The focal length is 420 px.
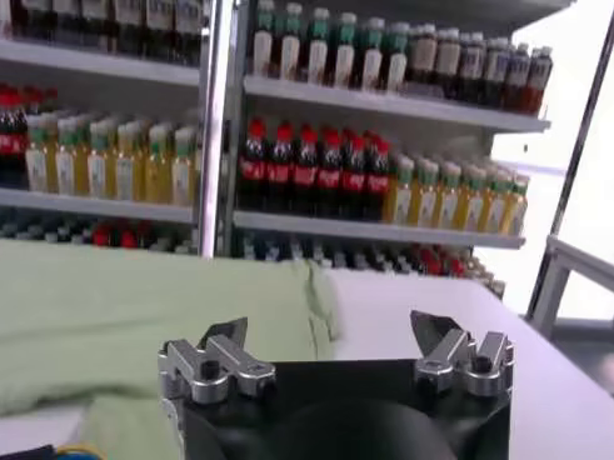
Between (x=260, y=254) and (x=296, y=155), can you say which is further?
(x=260, y=254)

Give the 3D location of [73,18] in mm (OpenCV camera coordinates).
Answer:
(-575, -522, 1041)

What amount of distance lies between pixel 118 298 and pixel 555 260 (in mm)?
1072

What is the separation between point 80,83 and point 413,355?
1.366 metres

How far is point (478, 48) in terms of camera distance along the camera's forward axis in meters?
1.128

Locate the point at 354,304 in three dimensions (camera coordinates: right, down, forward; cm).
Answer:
(6.4, 9.8, 54.7)

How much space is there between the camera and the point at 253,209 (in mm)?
1176

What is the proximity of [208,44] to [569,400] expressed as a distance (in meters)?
0.931

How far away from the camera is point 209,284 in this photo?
0.548 metres

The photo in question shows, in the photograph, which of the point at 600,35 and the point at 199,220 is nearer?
the point at 199,220

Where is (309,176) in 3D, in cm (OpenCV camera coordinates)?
(0.8, -14.8, 115.9)

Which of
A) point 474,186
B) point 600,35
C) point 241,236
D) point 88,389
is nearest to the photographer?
point 88,389

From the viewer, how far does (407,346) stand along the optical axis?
1.523 ft

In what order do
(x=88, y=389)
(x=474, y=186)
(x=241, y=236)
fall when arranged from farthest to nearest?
(x=241, y=236)
(x=474, y=186)
(x=88, y=389)

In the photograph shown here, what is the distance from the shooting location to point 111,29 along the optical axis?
3.484ft

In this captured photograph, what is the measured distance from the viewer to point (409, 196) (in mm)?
1196

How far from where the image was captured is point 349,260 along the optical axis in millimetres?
1349

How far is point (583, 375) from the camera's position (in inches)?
17.49

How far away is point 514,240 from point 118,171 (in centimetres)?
115.6

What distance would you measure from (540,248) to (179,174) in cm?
164.8

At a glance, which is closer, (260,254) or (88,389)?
(88,389)

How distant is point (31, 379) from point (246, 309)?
0.221 metres

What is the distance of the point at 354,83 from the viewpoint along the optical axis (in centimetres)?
114.8
